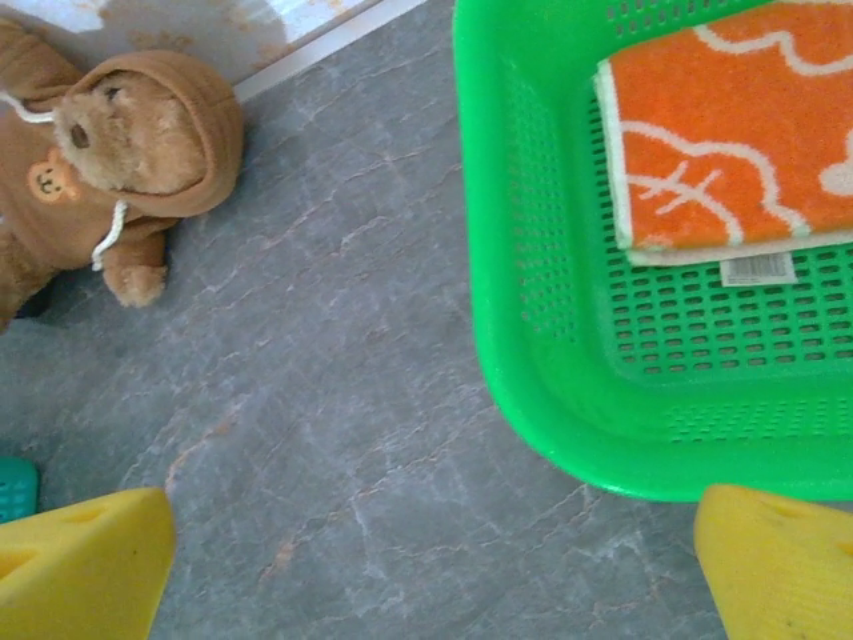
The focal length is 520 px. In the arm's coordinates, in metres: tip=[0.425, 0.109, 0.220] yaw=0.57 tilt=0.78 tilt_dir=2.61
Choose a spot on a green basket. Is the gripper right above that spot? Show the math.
Green basket: at (661, 383)
Spot straight below the gripper: (552, 472)
Gap right in the picture ≈ 0.039 m
Gap up in the picture ≈ 0.038 m
Picture right, in the arm's axes = (cos(yaw), sin(yaw)) = (cos(0.57), sin(0.57)) = (0.842, 0.540)
Picture up, in the arm's axes = (-sin(yaw), cos(yaw)) = (-0.540, 0.842)
Move = gap right × picture right + gap up × picture up = 0.039 × (0.842, 0.540) + 0.038 × (-0.540, 0.842) = (0.012, 0.053) m
New position = tip + move = (0.425, 0.109) + (0.012, 0.053) = (0.437, 0.162) m
Length of the move = √(0.012² + 0.053²) = 0.054 m
Lined up (within 0.02 m)? 0.054 ≥ 0.02, so no
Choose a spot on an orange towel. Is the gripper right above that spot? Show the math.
Orange towel: at (727, 112)
Spot straight below the gripper: (552, 472)
Gap right in the picture ≈ 0.080 m
Gap up in the picture ≈ 0.166 m
Picture right, in the arm's axes = (cos(yaw), sin(yaw)) = (cos(0.57), sin(0.57)) = (0.842, 0.540)
Picture up, in the arm's axes = (-sin(yaw), cos(yaw)) = (-0.540, 0.842)
Move = gap right × picture right + gap up × picture up = 0.080 × (0.842, 0.540) + 0.166 × (-0.540, 0.842) = (-0.022, 0.183) m
New position = tip + move = (0.425, 0.109) + (-0.022, 0.183) = (0.403, 0.292) m
Length of the move = √((-0.022)² + 0.183²) = 0.184 m
Lined up (within 0.02 m)? 0.184 ≥ 0.02, so no
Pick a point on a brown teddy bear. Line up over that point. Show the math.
Brown teddy bear: at (123, 150)
Spot straight below the gripper: (552, 472)
Gap right in the picture ≈ -0.266 m
Gap up in the picture ≈ 0.192 m
Picture right, in the arm's axes = (cos(yaw), sin(yaw)) = (cos(0.57), sin(0.57)) = (0.842, 0.540)
Picture up, in the arm's axes = (-sin(yaw), cos(yaw)) = (-0.540, 0.842)
Move = gap right × picture right + gap up × picture up = -0.266 × (0.842, 0.540) + 0.192 × (-0.540, 0.842) = (-0.328, 0.018) m
New position = tip + move = (0.425, 0.109) + (-0.328, 0.018) = (0.097, 0.127) m
Length of the move = √((-0.328)² + 0.018²) = 0.328 m
Lined up before the move (within 0.02 m)? 0.328 ≥ 0.02, so no
